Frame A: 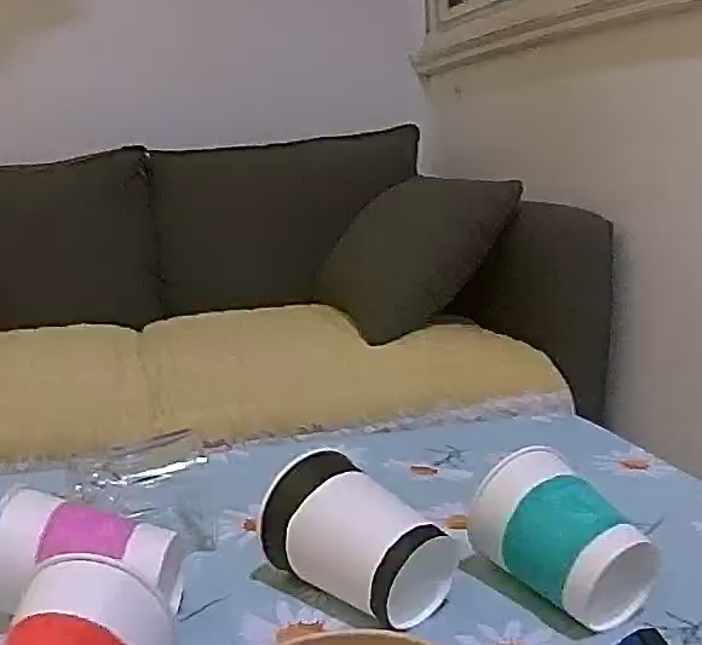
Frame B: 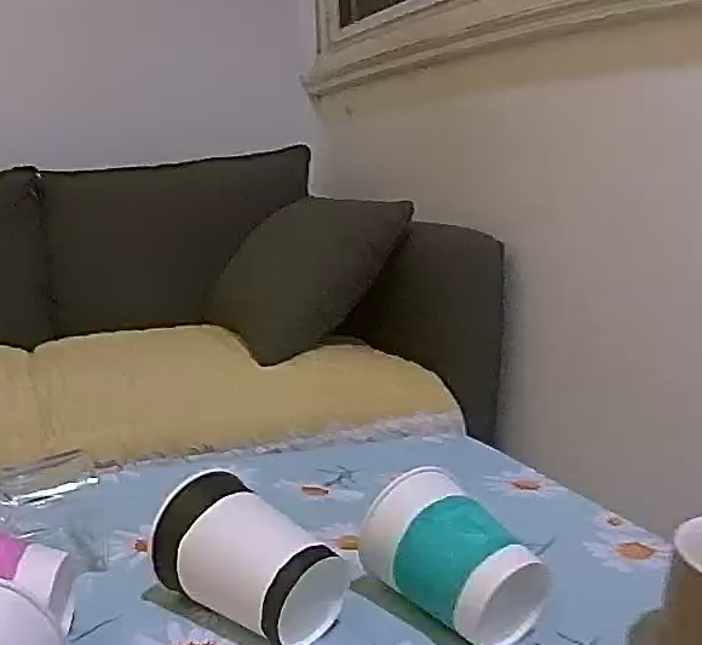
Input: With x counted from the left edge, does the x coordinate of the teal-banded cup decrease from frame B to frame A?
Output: No.
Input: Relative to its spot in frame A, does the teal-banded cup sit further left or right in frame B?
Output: Left.
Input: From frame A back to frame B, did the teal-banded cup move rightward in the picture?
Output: No.
